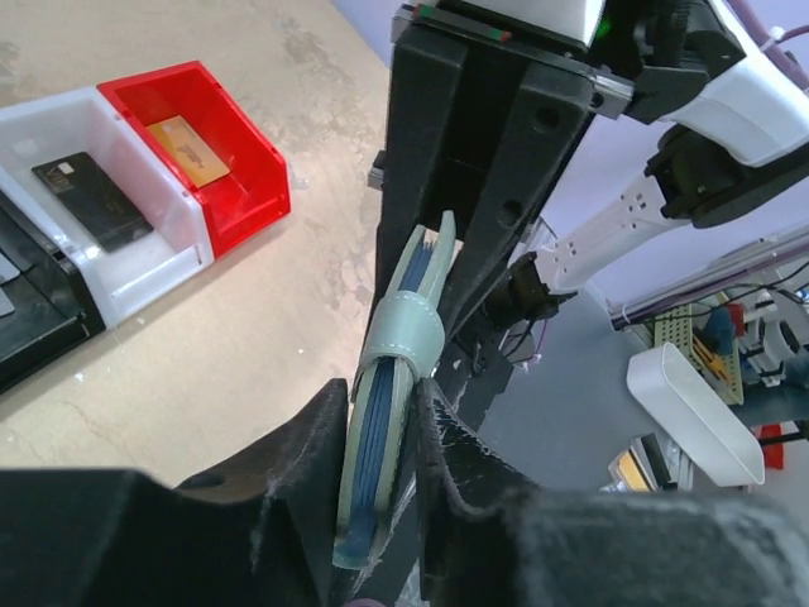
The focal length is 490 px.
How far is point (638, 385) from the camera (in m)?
0.906
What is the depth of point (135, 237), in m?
0.487
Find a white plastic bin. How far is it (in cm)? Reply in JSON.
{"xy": [152, 272], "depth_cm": 44.6}
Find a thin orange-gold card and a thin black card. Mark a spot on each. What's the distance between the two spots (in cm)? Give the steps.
Thin orange-gold card: at (186, 144), depth: about 55.9 cm
Thin black card: at (92, 200), depth: about 47.4 cm
Gap in the image plane: about 9.8 cm
Depth gap = 55.9 - 47.4 = 8.5 cm
Total distance = sqrt(gap in the image plane^2 + depth gap^2) = sqrt(9.8^2 + 8.5^2) = 13.0 cm
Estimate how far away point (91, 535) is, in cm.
3.2
